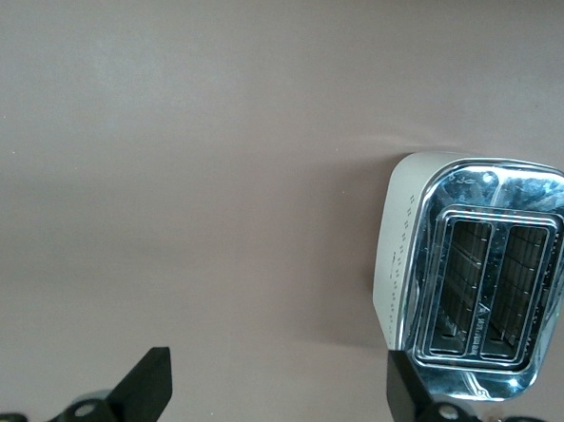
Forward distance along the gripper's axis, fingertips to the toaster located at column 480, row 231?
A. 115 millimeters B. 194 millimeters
B
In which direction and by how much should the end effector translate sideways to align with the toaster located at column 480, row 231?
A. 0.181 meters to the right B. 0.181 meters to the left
A
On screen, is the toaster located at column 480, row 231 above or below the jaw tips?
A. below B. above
B
